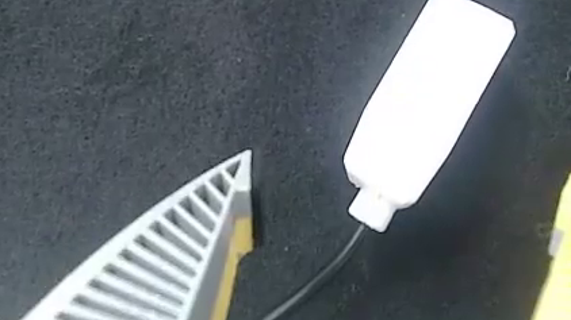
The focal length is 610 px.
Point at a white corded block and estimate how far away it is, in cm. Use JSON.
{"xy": [418, 110], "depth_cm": 13.3}
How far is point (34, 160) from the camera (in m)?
0.18
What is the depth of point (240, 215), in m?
0.11
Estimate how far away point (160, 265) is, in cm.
9.4
